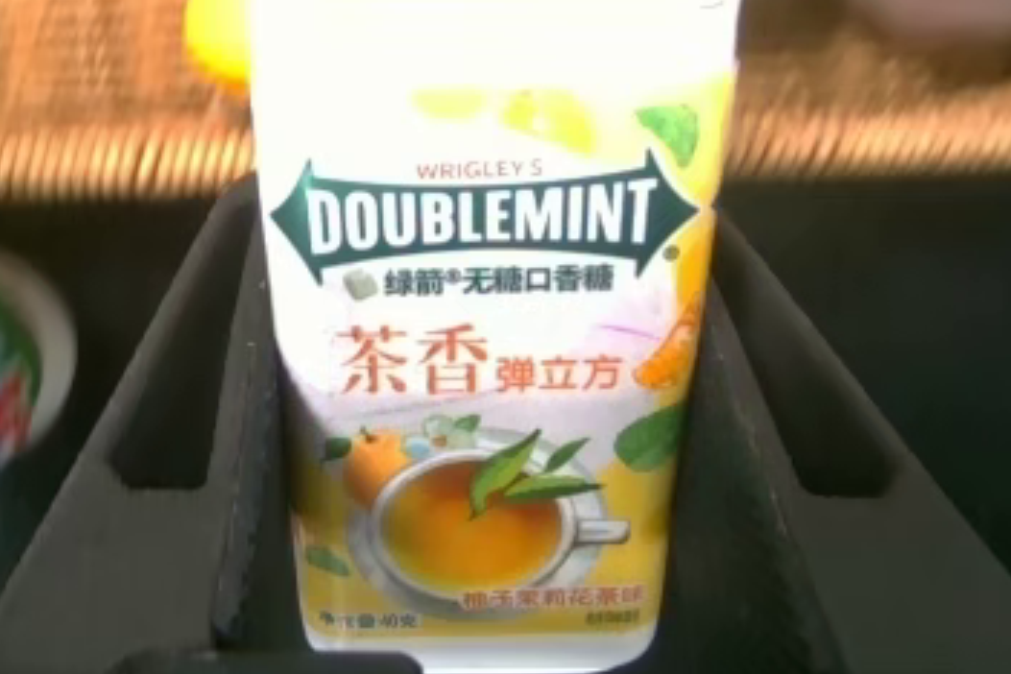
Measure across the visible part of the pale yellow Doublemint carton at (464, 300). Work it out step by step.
Physical span ≈ 3.9 cm
Edges: (275, 300), (701, 300)
Span in pixels = 701 - 275 = 426 px
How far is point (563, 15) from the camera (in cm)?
7.5
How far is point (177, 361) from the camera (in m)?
0.09
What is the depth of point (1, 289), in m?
0.21
